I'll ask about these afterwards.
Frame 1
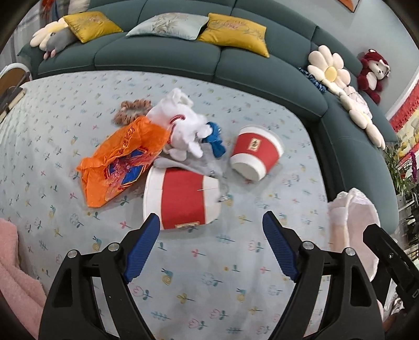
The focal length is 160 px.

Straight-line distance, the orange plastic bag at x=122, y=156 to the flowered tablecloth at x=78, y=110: twenty-one centimetres.
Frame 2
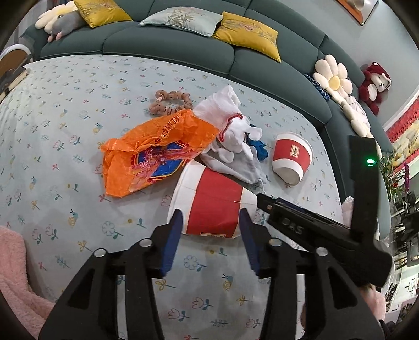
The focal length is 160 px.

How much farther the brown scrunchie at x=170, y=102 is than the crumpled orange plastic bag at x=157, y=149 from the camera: seven centimetres.
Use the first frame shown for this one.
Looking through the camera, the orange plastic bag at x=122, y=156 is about twenty-one centimetres away.
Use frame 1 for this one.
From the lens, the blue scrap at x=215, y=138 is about twenty-six centimetres away.
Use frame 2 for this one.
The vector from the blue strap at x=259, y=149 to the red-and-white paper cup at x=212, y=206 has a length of fifteen centimetres.
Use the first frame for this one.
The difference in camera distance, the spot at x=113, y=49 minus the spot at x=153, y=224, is forty-seven centimetres.
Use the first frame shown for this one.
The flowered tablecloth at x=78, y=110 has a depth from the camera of twenty-five centimetres.
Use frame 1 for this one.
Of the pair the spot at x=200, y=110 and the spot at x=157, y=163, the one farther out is the spot at x=200, y=110.
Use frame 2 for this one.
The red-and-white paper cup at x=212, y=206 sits sixteen centimetres from the camera.
